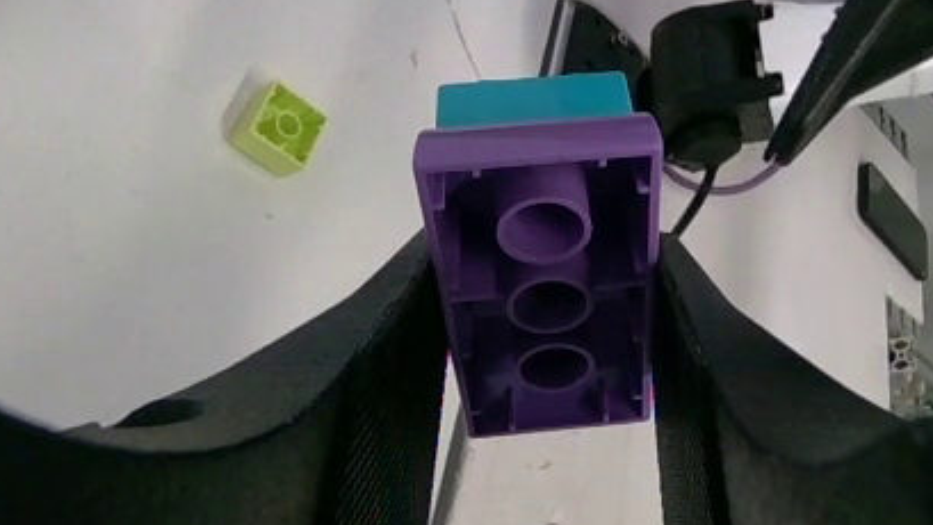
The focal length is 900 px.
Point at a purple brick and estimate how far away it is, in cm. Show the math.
Pixel: (537, 208)
Endpoints: (441, 284), (653, 268)
Span in the image = sqrt((653 - 441)**2 + (284 - 268)**2) = 213 px
Actual span ~ 3.0 cm
Distance = focal length * actual span / span in the image = 900 * 3.0 / 213 = 12.7 cm
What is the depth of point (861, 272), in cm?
90.3
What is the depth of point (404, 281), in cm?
11.7
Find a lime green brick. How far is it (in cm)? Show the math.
Pixel: (279, 128)
Endpoints: (246, 108), (311, 151)
Span in the image = sqrt((311 - 246)**2 + (151 - 108)**2) = 78 px
Actual span ~ 3.5 cm
Distance = focal length * actual span / span in the image = 900 * 3.5 / 78 = 40.4 cm
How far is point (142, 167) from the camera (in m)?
0.38
